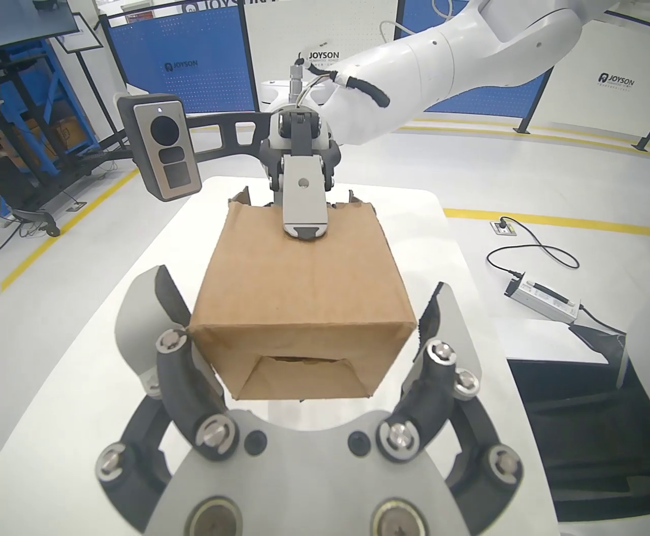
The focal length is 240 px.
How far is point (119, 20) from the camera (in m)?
2.23
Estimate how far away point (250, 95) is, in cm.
263.1
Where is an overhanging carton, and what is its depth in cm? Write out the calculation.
Position in the image: (290, 317)
Edge pixels: (200, 290), (413, 312)
Size in pixels = sqrt((413 - 200)^2 + (312 - 290)^2) = 214 px
Actual size: about 7.9 cm
Distance from the camera = focal length * actual size / size in pixels = 240 * 7.9 / 214 = 8.9 cm
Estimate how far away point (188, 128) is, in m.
0.16
